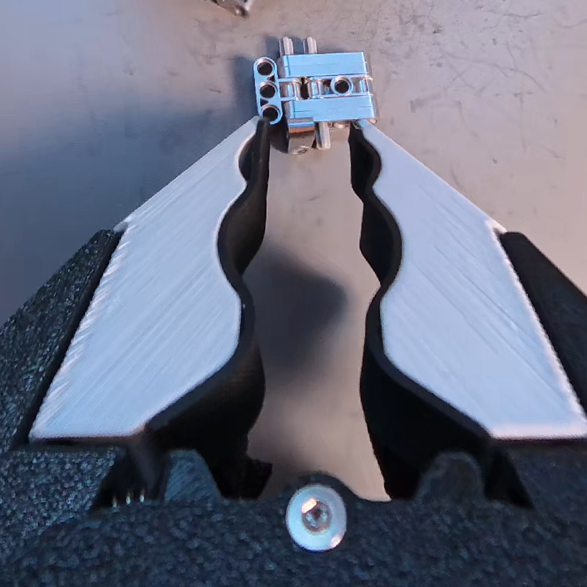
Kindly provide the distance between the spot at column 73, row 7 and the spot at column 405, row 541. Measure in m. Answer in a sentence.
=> The direct distance between the spot at column 73, row 7 and the spot at column 405, row 541 works out to 0.178 meters.
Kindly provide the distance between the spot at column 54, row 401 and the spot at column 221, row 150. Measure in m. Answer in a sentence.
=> The direct distance between the spot at column 54, row 401 and the spot at column 221, row 150 works out to 0.064 meters.
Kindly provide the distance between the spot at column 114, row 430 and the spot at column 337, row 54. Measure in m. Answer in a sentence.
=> The direct distance between the spot at column 114, row 430 and the spot at column 337, row 54 works out to 0.134 meters.
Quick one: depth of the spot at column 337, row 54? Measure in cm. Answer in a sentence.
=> The spot at column 337, row 54 lies at roughly 15.8 centimeters from the camera.
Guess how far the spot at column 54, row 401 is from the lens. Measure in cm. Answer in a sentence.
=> Relative to the camera, the spot at column 54, row 401 sits at a depth of 7.3 centimeters.
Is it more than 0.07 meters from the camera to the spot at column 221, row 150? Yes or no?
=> Yes
